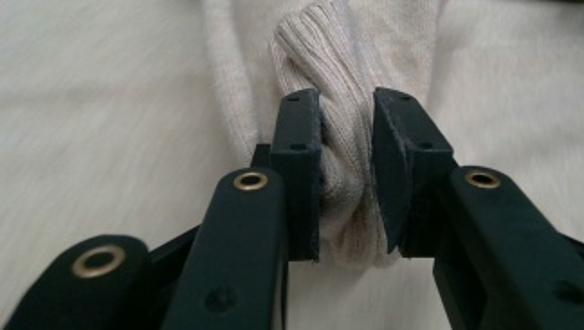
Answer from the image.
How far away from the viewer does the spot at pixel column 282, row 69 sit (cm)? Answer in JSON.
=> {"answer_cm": 11.7}
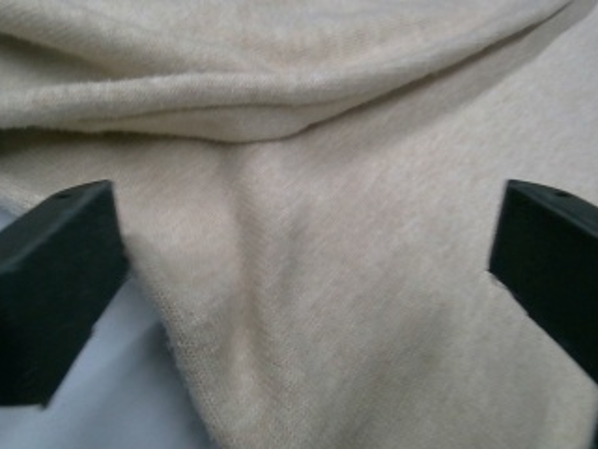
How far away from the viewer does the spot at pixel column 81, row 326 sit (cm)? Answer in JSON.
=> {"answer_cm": 7.3}
